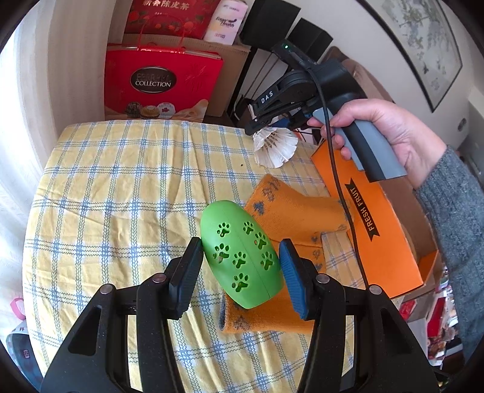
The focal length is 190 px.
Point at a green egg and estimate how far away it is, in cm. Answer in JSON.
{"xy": [241, 255], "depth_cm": 10.4}
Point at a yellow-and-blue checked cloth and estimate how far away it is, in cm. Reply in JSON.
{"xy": [123, 194], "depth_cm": 16.5}
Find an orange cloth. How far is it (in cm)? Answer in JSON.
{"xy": [284, 213], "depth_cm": 17.6}
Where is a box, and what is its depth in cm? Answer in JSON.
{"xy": [234, 55], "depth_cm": 43.4}
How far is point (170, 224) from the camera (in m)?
0.17
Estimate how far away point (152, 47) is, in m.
0.30
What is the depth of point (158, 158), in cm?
20.6
